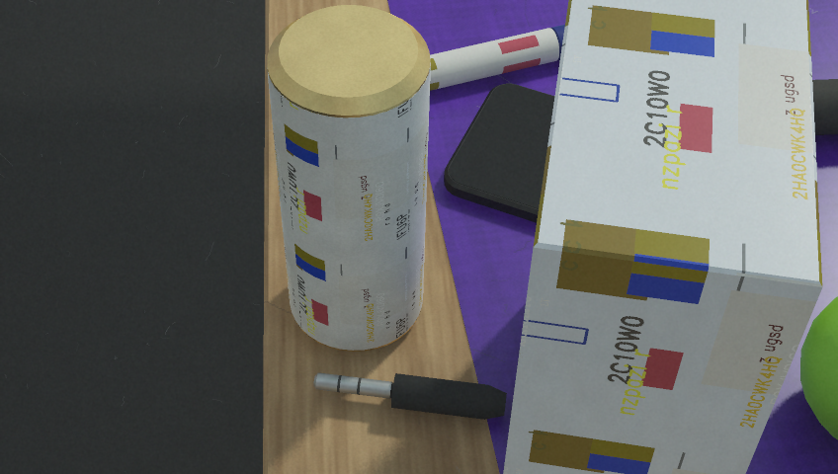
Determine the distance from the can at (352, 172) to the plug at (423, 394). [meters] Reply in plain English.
I get 0.099 m.
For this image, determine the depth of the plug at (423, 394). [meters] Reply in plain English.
Depth: 0.472 m.
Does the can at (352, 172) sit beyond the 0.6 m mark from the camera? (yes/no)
No
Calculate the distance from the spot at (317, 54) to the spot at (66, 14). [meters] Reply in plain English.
That's roughly 1.787 m.
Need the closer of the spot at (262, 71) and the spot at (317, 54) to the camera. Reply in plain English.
It looks like the spot at (317, 54) is nearer.
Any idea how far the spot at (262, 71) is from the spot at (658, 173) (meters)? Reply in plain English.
Around 1.774 m, point to point.
